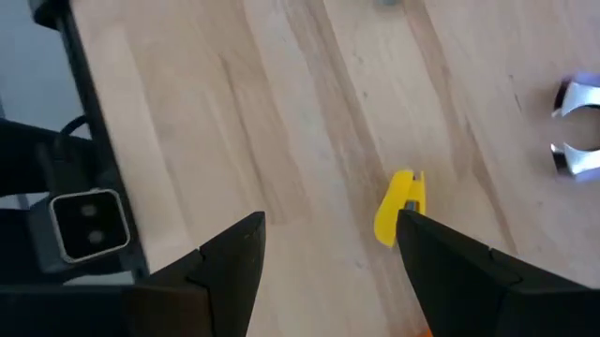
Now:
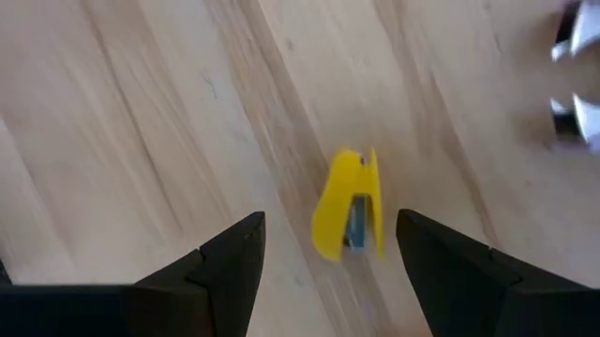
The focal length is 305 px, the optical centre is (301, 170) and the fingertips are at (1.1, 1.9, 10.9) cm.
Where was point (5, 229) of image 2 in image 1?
[144, 209]
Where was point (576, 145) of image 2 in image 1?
[569, 177]
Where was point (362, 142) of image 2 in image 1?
[414, 165]
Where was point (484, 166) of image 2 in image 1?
[505, 187]
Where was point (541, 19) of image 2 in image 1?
[547, 87]
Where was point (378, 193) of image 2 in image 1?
[424, 200]
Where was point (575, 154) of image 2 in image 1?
[572, 184]
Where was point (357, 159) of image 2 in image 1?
[410, 176]
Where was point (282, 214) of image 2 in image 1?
[349, 214]
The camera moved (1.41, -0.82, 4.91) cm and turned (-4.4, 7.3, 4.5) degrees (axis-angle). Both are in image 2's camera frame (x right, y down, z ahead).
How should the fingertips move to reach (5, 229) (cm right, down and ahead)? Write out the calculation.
Same point in image 1: (144, 209)
Lens distortion: small
Without the rotation = (144, 209) rotated by (4.4, -7.3, -4.5) degrees = (96, 202)
Parallax in x = 96 - 5 = 91 px
Pixels from centre = 96 - 301 = -205 px
Depth = (focal length × move right - pixels from centre × move ahead) / parallax = (305 × 1.41 - (-205) × 4.91) / 91 = (430.05 - (-1006.55)) / 91 = 1436.6 / 91 = 15.8 cm
Right of the camera ≈ -15.6 cm
Down from the camera ≈ 3.1 cm
Offset = (right, down, depth) - fingertips = (-15.6, 3.1, 15.8) - (1.1, 1.9, 10.9) = (-16.7, 1.2, 4.9) cm
Between the fingers? no
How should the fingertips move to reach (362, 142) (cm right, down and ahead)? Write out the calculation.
Same point in image 1: (414, 165)
Lens distortion: small
Without the rotation = (414, 165) rotated by (4.4, -7.3, -4.5) degrees = (370, 135)
Parallax in x = 370 - 362 = 8 px, too small to triangulate
Depth by eye ≈ 11.2 cm
Right of the camera = (x - centre x) × depth / focal length = (362 - 301) × 11.2 / 305 = 2.2 cm
Down from the camera = (y - centre y) × depth / focal length = (142 - 170) × 11.2 / 305 = -1.0 cm
Offset = (right, down, depth) - fingertips = (2.2, -1.0, 11.2) - (1.1, 1.9, 10.9) = (1.1, -2.9, 0.3) cm
Between the fingers? no
